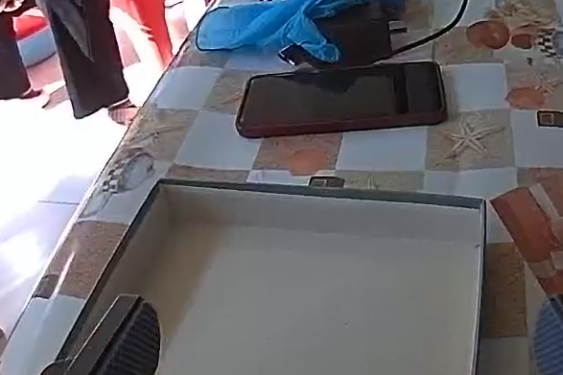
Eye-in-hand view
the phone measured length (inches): 6.3
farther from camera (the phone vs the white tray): phone
